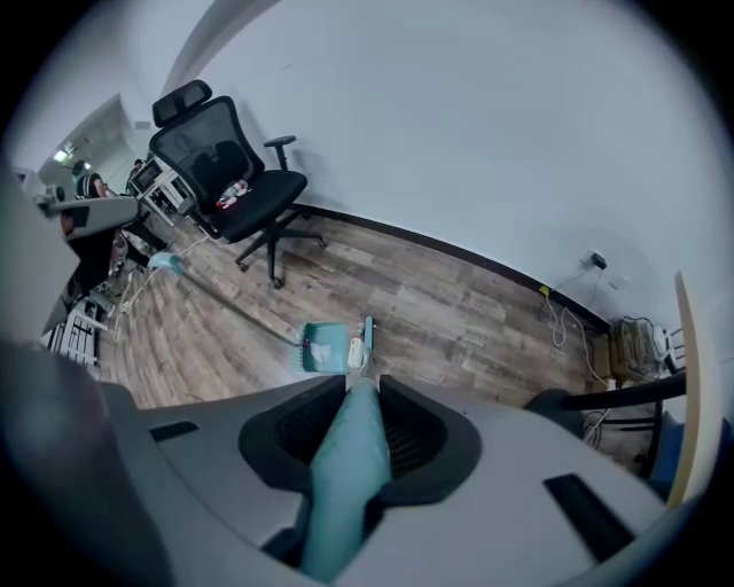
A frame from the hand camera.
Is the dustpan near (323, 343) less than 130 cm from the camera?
yes

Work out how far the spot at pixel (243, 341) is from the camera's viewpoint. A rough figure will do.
~88 cm

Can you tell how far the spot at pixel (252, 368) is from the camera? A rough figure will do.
~80 cm

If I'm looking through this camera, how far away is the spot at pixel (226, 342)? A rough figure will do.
~89 cm

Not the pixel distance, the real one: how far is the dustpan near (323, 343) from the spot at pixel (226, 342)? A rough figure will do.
~68 cm

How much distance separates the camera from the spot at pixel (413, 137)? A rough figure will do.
~55 cm

